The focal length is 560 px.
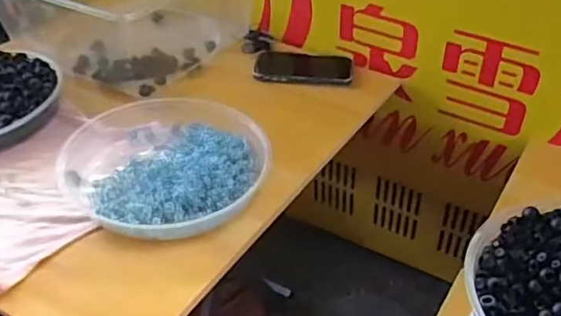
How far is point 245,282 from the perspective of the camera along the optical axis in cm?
120.8

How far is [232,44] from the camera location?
3.203 feet

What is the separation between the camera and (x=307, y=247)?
4.144 feet

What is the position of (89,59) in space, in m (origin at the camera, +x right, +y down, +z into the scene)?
(-0.299, -0.152, 0.957)

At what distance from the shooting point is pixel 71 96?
2.858 feet

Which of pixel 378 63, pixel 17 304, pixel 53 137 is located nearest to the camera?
pixel 17 304

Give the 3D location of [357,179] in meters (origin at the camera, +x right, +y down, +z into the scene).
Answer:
(0.168, 0.048, 1.169)

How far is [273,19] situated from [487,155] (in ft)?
1.42

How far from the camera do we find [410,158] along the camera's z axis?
1.05 m

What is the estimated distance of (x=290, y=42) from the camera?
99.9 centimetres

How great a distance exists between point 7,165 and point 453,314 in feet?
1.91

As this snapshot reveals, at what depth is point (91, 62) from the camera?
953mm

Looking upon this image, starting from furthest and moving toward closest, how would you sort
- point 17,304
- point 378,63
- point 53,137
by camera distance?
point 378,63 → point 53,137 → point 17,304

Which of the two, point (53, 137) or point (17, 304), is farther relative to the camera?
point (53, 137)

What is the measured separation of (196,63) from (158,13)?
0.18 m

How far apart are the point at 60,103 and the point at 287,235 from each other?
59.2 centimetres

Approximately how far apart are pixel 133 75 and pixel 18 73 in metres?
0.16

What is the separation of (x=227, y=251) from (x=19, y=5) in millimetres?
514

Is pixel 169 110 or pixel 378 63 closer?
pixel 169 110

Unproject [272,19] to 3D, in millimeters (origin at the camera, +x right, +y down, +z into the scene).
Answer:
(-8, -234, 997)

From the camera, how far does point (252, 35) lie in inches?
38.54

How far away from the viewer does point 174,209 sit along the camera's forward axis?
0.66 metres

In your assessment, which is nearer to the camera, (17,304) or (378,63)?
(17,304)
